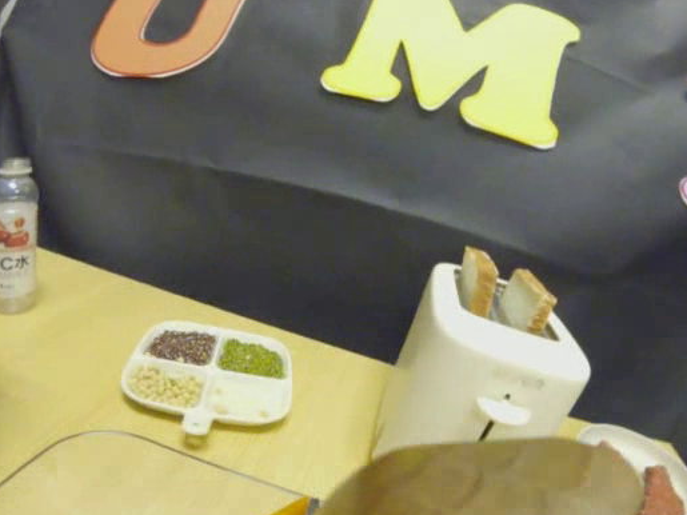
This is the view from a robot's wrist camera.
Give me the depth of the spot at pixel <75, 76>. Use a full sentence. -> The spot at pixel <75, 76> has a depth from the camera of 61.0 cm.
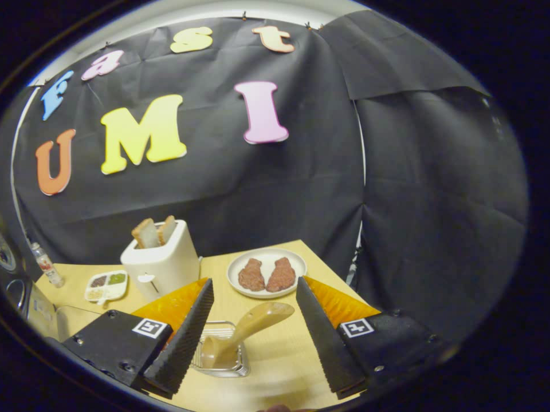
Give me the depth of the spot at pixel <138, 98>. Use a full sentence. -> The spot at pixel <138, 98> has a depth from the camera of 47.6 cm.
